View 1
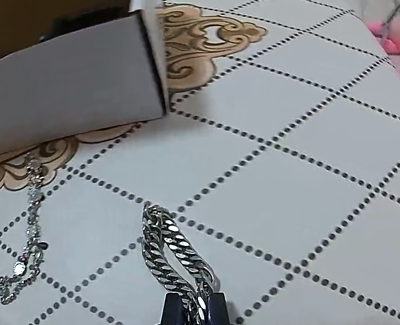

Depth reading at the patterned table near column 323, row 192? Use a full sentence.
The picture puts the patterned table near column 323, row 192 at a depth of 14.5 cm.

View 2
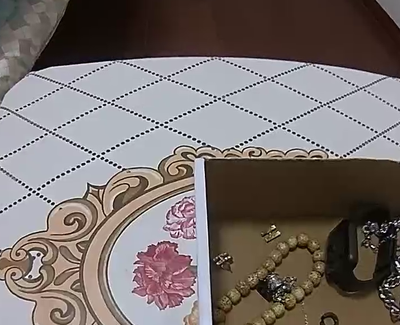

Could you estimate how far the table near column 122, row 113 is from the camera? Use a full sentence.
The picture puts the table near column 122, row 113 at a depth of 32.4 cm.

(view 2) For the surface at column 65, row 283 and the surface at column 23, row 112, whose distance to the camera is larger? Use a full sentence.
Of the pair the surface at column 65, row 283 and the surface at column 23, row 112, the one farther out is the surface at column 23, row 112.

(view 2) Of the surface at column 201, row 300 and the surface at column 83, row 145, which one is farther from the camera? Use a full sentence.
Comparing how far the surface at column 83, row 145 and the surface at column 201, row 300 are from the camera, the farther is the surface at column 83, row 145.

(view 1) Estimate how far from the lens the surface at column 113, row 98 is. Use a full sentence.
Relative to the camera, the surface at column 113, row 98 sits at a depth of 15.8 cm.

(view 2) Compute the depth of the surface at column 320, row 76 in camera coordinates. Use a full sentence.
The camera is separated from the surface at column 320, row 76 by 36.4 cm.

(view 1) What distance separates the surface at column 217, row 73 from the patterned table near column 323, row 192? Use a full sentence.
Measured in 3D, the distance from the surface at column 217, row 73 to the patterned table near column 323, row 192 is 9.8 cm.

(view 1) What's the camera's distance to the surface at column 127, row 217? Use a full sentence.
The camera sees the surface at column 127, row 217 at a depth of 14.6 cm.

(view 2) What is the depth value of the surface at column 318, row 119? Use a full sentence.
The surface at column 318, row 119 is at a depth of 32.3 cm.

